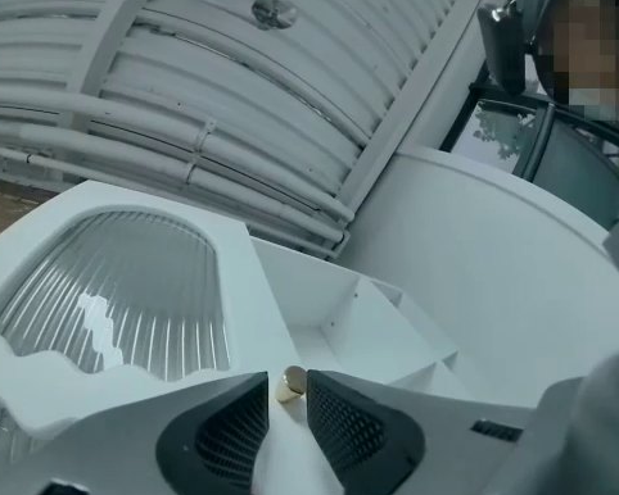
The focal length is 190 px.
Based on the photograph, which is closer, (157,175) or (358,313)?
(358,313)

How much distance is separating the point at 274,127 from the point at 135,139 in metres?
0.818

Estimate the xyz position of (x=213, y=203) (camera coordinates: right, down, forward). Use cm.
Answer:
(-47.0, -23.2, 89.9)

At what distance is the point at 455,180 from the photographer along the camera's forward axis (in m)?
1.010

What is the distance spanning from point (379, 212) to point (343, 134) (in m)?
0.656

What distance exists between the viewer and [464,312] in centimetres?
78.7

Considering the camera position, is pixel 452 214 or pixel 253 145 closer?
pixel 452 214

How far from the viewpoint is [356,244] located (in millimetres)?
1459

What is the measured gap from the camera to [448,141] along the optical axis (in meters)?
1.364

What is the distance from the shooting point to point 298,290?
1.679 ft

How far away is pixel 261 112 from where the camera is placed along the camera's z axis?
109.8cm

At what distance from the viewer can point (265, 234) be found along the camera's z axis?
1.097 m

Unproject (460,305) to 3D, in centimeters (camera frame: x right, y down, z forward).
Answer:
(75.2, 26.3, 81.2)

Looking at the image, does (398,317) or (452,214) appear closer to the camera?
(398,317)

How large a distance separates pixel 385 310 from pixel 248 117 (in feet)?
4.217

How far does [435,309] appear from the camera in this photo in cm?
89.7

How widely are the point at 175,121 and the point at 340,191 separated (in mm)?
1222
